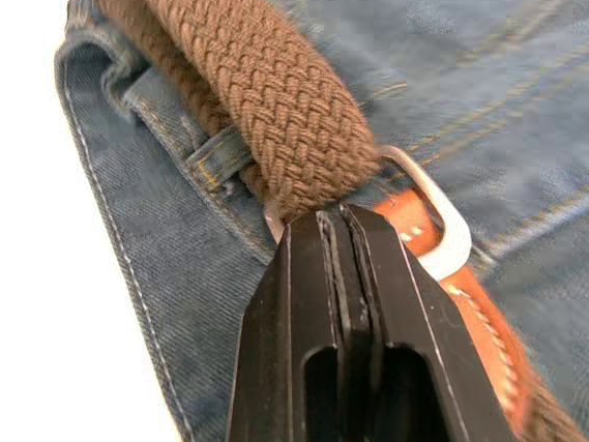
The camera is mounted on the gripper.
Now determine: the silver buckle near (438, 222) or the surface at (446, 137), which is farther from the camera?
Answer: the surface at (446, 137)
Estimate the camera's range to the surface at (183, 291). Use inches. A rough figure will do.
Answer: 4 inches
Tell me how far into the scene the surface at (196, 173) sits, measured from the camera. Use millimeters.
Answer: 114 millimeters
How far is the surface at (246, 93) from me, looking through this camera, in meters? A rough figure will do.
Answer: 0.10 meters
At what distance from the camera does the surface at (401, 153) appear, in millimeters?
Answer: 110 millimeters
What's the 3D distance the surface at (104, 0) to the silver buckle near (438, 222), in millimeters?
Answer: 118 millimeters
